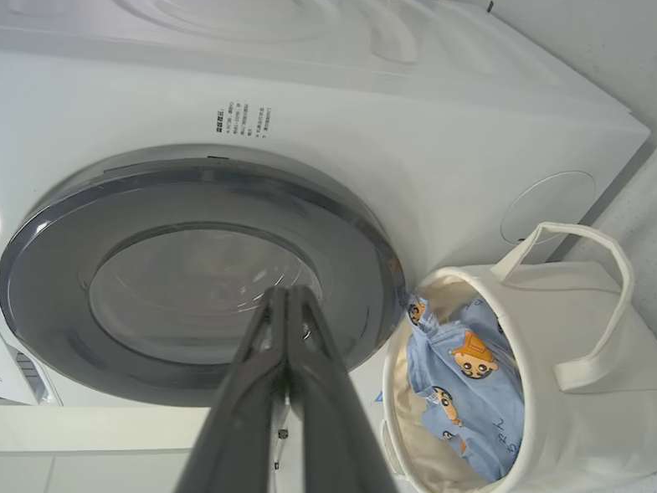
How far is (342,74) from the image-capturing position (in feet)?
1.23

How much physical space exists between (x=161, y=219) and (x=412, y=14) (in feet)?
1.63

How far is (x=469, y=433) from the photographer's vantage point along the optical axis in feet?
1.47

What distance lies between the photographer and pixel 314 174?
1.259 ft

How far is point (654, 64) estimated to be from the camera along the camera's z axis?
481 millimetres

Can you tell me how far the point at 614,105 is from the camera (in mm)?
481

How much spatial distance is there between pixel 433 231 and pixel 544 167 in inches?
5.21

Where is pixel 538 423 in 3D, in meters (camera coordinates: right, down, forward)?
(0.170, 0.144, 0.351)

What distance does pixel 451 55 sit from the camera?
0.49m

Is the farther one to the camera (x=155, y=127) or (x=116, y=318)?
(x=116, y=318)

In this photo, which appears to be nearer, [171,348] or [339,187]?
[339,187]

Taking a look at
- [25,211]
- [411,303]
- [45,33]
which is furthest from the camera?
[411,303]

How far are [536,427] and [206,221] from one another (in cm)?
34.0

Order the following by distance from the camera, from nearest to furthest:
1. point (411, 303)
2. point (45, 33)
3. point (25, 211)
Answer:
point (45, 33)
point (25, 211)
point (411, 303)

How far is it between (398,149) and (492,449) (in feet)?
1.04

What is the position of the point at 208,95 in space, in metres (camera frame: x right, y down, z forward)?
(-0.101, -0.126, 0.333)

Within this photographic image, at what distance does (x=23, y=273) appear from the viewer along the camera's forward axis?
0.39m

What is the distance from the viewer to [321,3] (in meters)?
0.57

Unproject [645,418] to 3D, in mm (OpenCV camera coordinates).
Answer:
(276, 151, 380)

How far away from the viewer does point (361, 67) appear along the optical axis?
0.40 m

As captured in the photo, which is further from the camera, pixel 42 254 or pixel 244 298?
pixel 244 298

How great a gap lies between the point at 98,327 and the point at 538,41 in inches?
30.13

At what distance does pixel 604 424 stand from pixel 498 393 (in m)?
0.10
